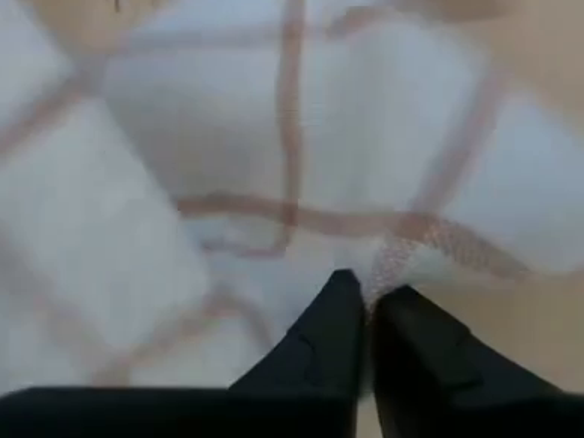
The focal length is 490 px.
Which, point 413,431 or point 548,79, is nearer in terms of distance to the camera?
point 413,431

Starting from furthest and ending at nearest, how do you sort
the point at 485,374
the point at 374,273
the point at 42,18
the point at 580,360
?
the point at 42,18 → the point at 580,360 → the point at 374,273 → the point at 485,374

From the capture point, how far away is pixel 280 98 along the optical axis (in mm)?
145

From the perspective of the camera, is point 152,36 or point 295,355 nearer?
point 295,355

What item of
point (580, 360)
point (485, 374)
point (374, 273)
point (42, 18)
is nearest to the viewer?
point (485, 374)

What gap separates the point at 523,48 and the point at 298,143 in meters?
0.08

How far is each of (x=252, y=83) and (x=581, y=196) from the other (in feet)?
0.32

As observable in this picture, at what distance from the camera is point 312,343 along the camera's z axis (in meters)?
0.07

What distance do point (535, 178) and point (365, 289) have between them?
0.221 feet

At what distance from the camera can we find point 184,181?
155mm

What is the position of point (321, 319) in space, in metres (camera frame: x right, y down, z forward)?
(0.005, 0.016, 0.078)

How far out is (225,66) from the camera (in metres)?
0.15

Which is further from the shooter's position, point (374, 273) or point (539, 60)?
point (539, 60)

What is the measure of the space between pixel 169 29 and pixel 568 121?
12.6 centimetres

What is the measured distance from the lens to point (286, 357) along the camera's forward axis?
0.07m

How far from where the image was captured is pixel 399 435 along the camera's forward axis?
0.08m

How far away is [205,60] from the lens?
0.497 feet

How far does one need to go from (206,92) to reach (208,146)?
17 millimetres

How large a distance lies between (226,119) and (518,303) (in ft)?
0.33

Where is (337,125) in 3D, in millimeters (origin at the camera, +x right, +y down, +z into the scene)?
(13, -27, 140)

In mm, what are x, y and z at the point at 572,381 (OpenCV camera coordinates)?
(76, 44, 130)

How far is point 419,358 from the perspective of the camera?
66 mm

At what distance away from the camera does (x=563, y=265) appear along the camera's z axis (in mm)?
133
